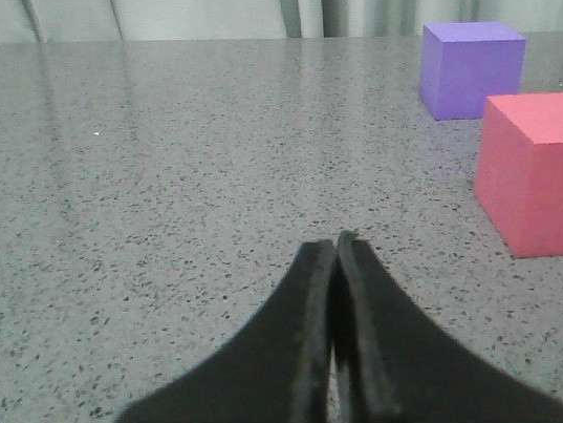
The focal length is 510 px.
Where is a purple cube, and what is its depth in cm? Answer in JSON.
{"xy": [473, 60], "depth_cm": 36.9}
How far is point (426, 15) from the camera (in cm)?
63.5
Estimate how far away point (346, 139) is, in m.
0.362
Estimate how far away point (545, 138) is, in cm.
22.0
